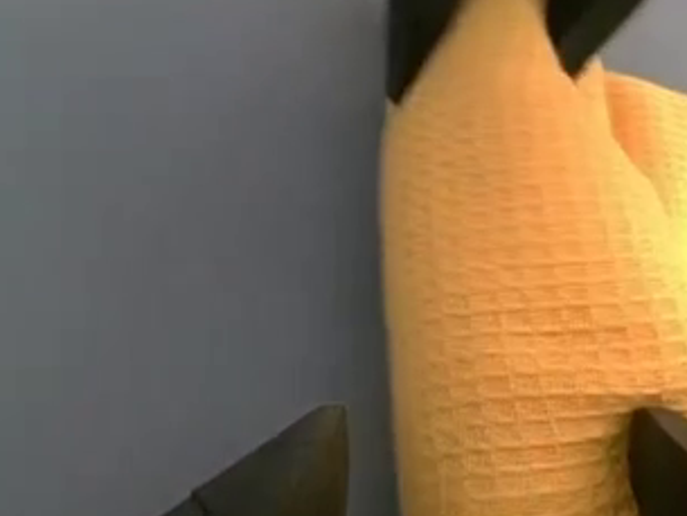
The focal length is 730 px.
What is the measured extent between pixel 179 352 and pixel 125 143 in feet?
0.141

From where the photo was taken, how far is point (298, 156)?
15.5 cm

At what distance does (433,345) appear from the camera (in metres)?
0.109

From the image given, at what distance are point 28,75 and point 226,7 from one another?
0.152ft

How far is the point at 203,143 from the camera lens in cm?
14.9

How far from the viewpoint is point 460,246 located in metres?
0.113

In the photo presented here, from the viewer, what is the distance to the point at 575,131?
12.1 cm

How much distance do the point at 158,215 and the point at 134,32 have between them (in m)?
0.043

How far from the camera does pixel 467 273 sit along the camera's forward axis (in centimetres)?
11.1

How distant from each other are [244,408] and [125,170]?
0.164 feet

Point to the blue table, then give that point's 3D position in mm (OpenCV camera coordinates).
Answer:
[19, 192], at (-55, -11, 131)

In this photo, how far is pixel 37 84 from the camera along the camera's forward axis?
14.3cm

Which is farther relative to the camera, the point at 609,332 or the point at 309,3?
the point at 309,3

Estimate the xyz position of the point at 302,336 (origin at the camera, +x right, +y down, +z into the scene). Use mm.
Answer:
(-7, 15, 135)

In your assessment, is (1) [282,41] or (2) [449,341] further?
(1) [282,41]

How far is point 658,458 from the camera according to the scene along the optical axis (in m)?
0.088

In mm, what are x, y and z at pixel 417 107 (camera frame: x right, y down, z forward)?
(13, -26, 126)

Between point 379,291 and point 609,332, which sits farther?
point 379,291
